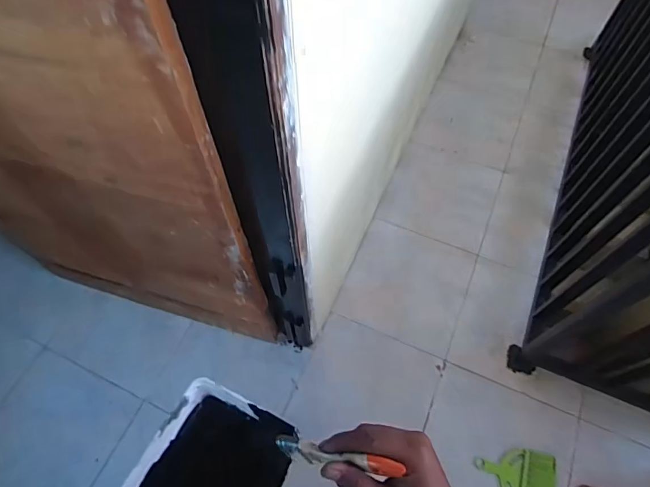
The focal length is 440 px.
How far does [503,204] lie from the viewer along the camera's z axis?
1589 mm

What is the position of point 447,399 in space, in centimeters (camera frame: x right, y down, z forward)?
(36.0, 45.8, 131.9)

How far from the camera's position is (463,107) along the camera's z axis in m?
2.041

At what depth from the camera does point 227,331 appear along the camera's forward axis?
4.475ft

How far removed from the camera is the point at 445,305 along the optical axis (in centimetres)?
140.7

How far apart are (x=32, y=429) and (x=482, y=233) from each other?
5.087 feet

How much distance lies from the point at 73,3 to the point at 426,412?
1.271m

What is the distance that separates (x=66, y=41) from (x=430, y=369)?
1224 mm

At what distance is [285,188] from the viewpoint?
631mm

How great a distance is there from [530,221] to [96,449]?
1.557 meters

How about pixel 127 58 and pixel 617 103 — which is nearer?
pixel 127 58

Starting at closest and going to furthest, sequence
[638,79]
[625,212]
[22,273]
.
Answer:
[625,212] → [638,79] → [22,273]

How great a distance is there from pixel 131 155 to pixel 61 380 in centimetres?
102.8

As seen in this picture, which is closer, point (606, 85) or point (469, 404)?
point (469, 404)

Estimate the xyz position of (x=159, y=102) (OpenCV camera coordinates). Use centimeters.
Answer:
(-19.3, -16.4, 50.0)

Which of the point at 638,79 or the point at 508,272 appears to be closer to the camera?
the point at 638,79

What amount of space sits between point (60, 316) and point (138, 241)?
708 millimetres

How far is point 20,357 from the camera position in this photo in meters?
1.339

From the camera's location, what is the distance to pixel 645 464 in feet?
3.997

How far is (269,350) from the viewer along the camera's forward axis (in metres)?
1.358

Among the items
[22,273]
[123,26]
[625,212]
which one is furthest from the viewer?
[22,273]

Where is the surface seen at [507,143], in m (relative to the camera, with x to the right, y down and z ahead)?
(0.769, -0.422, 1.881)

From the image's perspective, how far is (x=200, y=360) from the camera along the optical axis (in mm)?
1351
